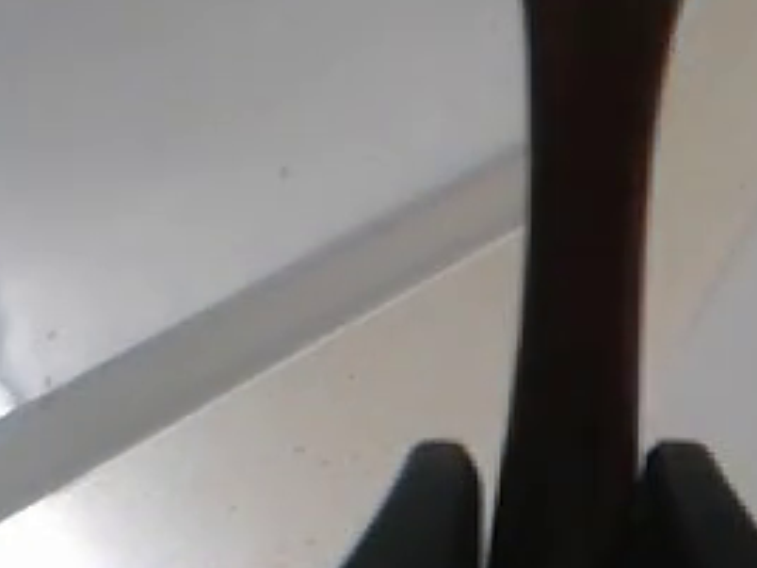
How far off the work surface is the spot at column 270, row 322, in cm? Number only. 0.0
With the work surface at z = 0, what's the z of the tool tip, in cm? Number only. 11.2
